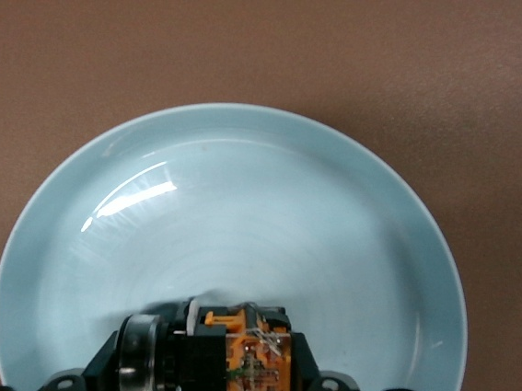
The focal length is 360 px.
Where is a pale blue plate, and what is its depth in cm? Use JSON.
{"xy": [232, 202], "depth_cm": 14.2}
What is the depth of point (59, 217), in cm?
14.2
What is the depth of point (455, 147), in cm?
14.1
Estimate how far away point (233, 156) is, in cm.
13.7
